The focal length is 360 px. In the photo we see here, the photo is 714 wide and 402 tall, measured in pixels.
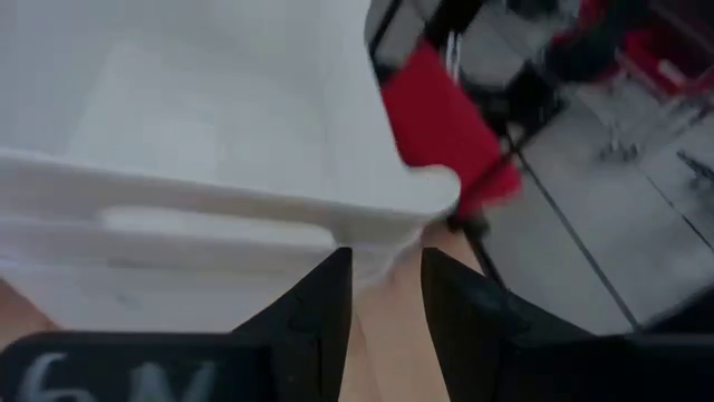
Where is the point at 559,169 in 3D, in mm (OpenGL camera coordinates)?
(1395, 246, -2505)

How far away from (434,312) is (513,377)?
0.036 meters

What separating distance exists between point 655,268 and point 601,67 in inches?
93.04

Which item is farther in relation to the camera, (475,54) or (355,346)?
(475,54)

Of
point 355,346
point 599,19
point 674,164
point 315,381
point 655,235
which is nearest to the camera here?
point 315,381

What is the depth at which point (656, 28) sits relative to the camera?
97.61 inches

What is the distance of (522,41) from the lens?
3.648 m

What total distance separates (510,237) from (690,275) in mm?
1537

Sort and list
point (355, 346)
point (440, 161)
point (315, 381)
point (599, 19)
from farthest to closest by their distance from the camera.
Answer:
point (599, 19) → point (440, 161) → point (355, 346) → point (315, 381)

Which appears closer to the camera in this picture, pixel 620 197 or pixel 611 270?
pixel 611 270

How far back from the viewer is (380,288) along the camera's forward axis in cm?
29.1

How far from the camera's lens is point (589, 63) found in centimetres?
51.1

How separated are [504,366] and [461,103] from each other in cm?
26.3

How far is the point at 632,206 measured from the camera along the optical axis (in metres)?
2.641

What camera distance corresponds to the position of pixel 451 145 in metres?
0.306

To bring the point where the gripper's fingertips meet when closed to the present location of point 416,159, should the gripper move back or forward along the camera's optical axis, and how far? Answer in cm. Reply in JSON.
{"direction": "forward", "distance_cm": 21.8}

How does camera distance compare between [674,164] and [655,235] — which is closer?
[655,235]

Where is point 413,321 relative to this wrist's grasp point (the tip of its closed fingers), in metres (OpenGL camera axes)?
(0.033, -0.073, -0.177)

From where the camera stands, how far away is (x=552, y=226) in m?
2.033

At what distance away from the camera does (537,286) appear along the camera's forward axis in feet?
5.465

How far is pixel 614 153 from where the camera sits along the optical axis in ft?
9.837

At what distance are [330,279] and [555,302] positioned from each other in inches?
73.55

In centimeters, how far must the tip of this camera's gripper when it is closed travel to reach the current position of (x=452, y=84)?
22.8

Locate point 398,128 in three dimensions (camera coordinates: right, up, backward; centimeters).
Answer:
(3.6, 6.9, -33.2)

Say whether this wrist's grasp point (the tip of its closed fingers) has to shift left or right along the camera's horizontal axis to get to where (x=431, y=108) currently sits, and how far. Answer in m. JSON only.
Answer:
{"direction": "right", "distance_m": 0.051}

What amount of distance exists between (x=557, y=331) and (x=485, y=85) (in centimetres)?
60.0

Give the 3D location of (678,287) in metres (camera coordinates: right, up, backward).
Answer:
(1.976, -0.513, -2.210)
